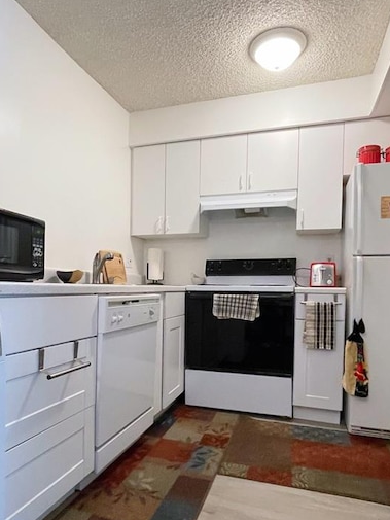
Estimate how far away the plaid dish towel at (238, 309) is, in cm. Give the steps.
Edge pixels: (212, 306), (259, 309)
Physical size ≈ 34.0 cm
Size in pixels = √((259 − 212)² + (309 − 306)²) = 47 px
Focal length ≈ 340 px
Distance from the camera = focal length × physical size ÷ size in pixels = 340 × 34.0 ÷ 47 = 246.0 cm
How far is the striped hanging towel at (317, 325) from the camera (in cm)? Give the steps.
Edge pixels: (320, 300), (318, 350)
Physical size ≈ 33.0 cm
Size in pixels = √((320 − 318)² + (350 − 300)²) = 50 px
Distance from the camera = focal length × physical size ÷ size in pixels = 340 × 33.0 ÷ 50 = 224.4 cm
